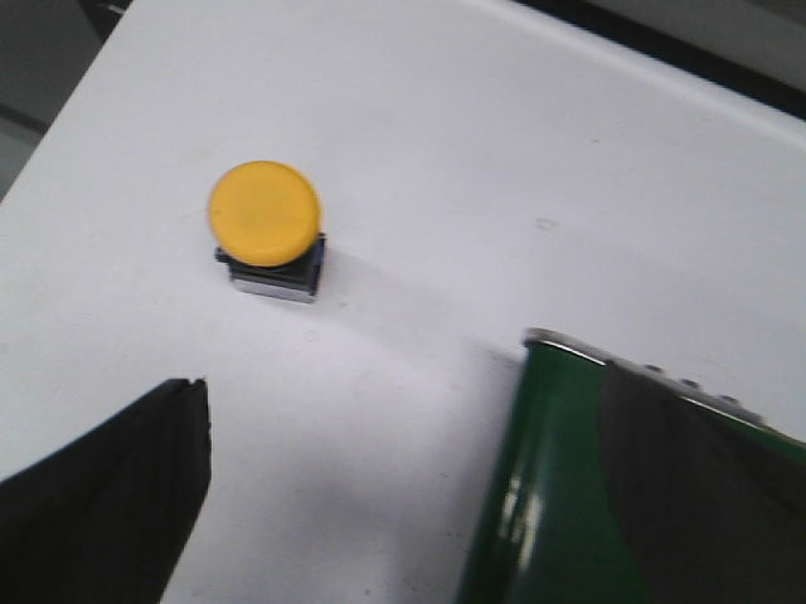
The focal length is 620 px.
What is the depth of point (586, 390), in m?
0.210
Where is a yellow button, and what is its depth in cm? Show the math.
Position in the image: (265, 204)
Opposite edges: (209, 213), (319, 213)
Size in the image = 319 − 209 = 110 px
Actual size ≈ 3.7 cm
Distance from the camera = focal length × actual size / size in the image = 620 × 3.7 / 110 = 20.9 cm
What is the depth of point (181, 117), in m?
0.297
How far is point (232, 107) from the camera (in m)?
0.302
